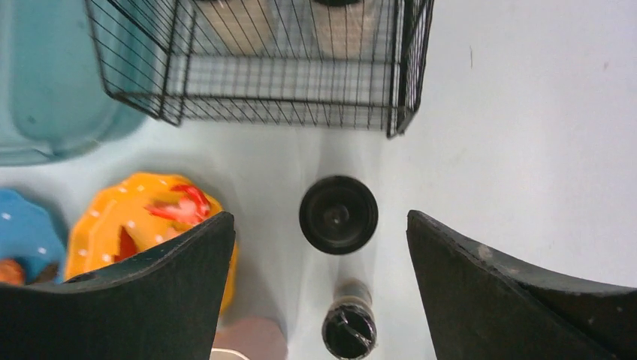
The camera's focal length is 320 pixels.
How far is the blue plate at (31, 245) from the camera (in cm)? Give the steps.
Real size ~ 8.7 cm
Opposite edges: (33, 203), (33, 280)
Size in the image = 280 - 203 = 77 px
Distance from the camera = focal length * real size / size in the image = 320 * 8.7 / 77 = 36.2 cm
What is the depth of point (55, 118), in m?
0.395
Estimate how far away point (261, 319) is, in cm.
34.8
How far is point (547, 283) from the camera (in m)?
0.066
